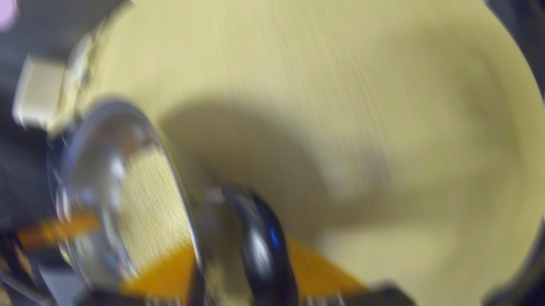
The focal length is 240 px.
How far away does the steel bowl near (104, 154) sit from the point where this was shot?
About 240 mm.
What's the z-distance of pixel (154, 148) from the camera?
About 228 mm.
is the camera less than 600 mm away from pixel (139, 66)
Yes.
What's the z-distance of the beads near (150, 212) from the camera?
About 225 mm.
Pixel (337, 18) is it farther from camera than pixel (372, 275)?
Yes.
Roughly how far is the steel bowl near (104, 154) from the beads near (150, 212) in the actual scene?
About 111 mm.
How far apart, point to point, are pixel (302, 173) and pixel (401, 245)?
About 118 mm.
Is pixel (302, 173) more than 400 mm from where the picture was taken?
No.
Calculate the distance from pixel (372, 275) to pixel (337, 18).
About 282 mm.
